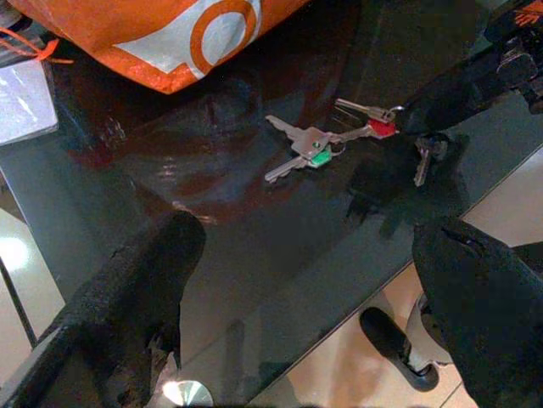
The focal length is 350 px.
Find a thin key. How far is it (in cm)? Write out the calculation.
Pixel: (299, 161)
Edge pixels: (266, 179), (305, 159)
Apparent size = √((305 − 266)² + (179 − 159)²) = 44 px
Real size ≈ 3.1 cm
Depth = focal length × real size / apparent size = 350 × 3.1 / 44 = 24.7 cm
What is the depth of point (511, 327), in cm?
6.4
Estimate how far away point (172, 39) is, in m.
0.230
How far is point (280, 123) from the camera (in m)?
0.253
